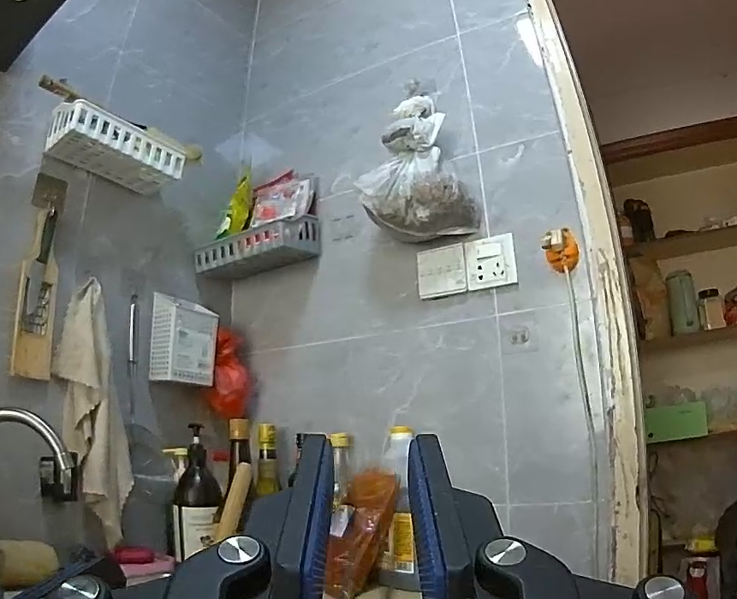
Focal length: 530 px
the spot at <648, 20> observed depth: 155.1 cm
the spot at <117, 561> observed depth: 71.1 cm
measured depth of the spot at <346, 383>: 93.6 cm
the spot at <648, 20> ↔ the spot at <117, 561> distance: 222.5 cm
